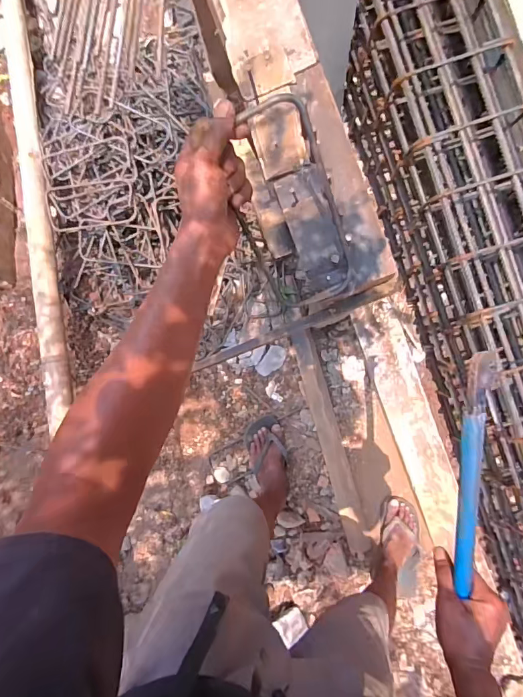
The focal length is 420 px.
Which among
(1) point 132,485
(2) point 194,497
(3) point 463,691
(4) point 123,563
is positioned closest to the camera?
(1) point 132,485

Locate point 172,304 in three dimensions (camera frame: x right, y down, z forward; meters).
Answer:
(-0.083, -0.041, 0.393)

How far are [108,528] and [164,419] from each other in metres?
0.099

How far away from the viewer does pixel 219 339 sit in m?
1.357

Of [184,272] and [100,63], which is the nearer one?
[184,272]

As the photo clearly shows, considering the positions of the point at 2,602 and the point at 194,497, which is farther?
the point at 194,497

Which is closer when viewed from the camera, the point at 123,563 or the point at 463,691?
the point at 463,691

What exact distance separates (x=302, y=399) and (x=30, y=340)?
2.839 ft

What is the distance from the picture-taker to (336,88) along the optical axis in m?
1.159

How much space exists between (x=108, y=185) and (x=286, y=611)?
1389 millimetres

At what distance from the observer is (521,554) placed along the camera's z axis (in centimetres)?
106.2

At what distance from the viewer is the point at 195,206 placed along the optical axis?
16.24 inches

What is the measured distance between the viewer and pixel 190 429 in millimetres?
1357

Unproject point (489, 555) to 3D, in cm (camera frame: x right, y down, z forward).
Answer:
(67.6, 61.4, 124.6)

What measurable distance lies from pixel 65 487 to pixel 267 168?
0.494 metres

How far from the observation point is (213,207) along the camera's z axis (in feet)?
1.360

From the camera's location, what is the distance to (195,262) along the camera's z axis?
0.410 m

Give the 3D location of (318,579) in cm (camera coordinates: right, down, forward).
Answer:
(17.9, 73.2, 133.0)

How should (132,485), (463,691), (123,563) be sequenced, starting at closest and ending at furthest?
(132,485) < (463,691) < (123,563)

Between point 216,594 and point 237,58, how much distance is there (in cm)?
77.1

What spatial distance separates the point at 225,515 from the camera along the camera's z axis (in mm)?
816

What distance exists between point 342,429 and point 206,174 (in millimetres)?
1065

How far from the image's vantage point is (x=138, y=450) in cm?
35.7
